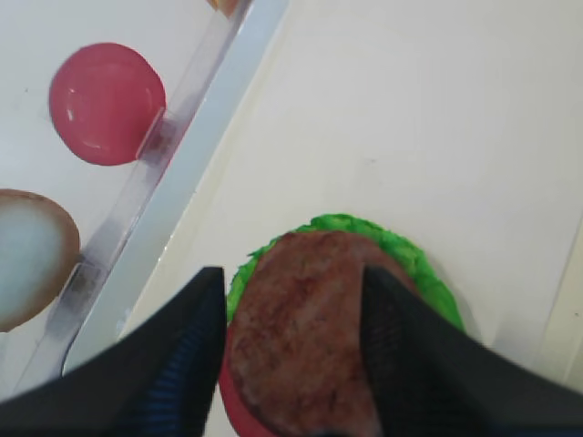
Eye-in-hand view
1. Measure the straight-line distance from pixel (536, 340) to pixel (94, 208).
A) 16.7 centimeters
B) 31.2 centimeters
B
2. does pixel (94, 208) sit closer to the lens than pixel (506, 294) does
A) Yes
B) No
B
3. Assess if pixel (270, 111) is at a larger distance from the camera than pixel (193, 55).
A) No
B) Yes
A
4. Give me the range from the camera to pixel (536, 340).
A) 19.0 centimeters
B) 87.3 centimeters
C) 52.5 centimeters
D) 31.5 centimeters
A
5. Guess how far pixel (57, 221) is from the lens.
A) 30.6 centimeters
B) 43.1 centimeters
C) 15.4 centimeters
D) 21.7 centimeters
A
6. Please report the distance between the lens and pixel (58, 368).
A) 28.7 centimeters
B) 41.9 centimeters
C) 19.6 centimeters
A
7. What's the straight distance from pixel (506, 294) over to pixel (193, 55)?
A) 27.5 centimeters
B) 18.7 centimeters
A
